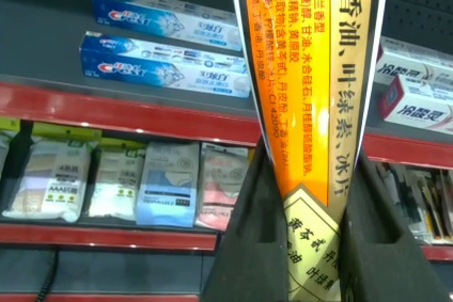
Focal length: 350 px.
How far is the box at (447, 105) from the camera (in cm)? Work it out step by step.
True size ≈ 6.6 cm
Endpoints: (442, 131), (451, 87)
Size in pixels = √((451 − 442)² + (131 − 87)²) = 45 px
Distance = focal length × true size ÷ size in pixels = 350 × 6.6 ÷ 45 = 51.3 cm
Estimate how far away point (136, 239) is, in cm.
73.9
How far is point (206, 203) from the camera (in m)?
0.771
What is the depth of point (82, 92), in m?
0.404
